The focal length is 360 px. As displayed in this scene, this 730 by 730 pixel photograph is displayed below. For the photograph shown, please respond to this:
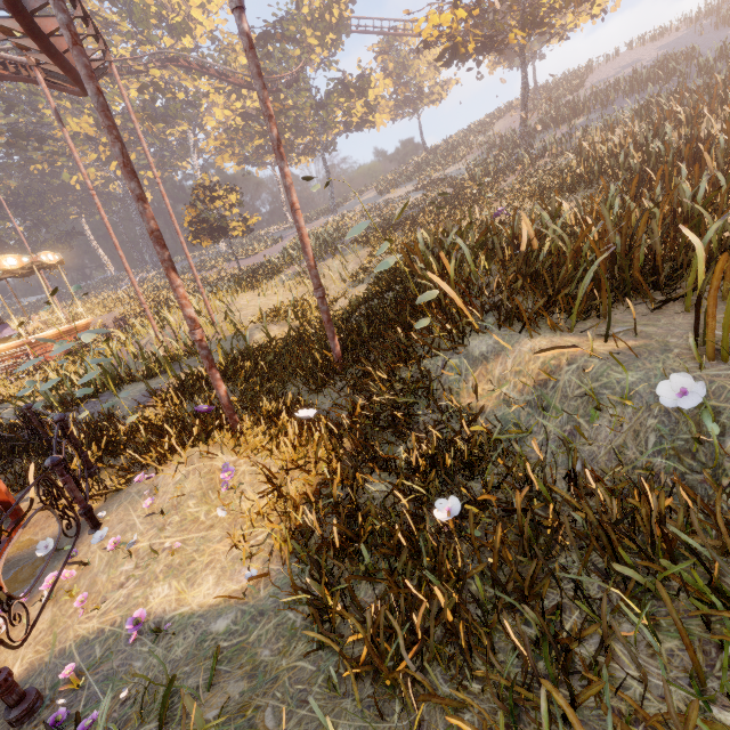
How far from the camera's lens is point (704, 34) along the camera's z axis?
3209cm

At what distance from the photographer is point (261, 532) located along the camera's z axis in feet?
13.1

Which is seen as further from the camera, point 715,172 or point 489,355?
point 715,172

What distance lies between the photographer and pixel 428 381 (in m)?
4.55

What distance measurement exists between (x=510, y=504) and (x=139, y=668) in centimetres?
332

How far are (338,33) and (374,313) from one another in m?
43.9

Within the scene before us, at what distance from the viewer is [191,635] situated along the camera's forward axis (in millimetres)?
3094

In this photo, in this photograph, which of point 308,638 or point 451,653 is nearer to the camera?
point 451,653

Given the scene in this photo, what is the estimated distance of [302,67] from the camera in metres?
36.7

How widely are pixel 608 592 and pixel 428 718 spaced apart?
1.24 metres

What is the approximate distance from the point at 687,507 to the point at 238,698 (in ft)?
10.9

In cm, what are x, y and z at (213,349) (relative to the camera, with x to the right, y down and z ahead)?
(-500, -51, 1209)

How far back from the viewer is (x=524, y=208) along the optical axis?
14.4m

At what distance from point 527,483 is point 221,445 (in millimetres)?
3962

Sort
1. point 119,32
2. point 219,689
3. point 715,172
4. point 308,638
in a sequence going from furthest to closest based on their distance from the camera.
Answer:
1. point 119,32
2. point 715,172
3. point 308,638
4. point 219,689

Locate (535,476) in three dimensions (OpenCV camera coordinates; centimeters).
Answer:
(152, 99, 325)

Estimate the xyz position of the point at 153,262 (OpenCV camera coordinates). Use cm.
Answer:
(-3324, -1604, 5734)

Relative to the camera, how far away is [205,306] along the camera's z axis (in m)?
15.1

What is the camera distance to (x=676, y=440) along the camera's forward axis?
2.79 meters

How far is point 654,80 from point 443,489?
34713mm

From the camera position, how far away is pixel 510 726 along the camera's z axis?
1679 mm

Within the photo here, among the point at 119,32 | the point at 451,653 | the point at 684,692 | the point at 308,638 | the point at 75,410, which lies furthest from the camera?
the point at 119,32

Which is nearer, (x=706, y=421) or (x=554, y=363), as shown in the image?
(x=706, y=421)
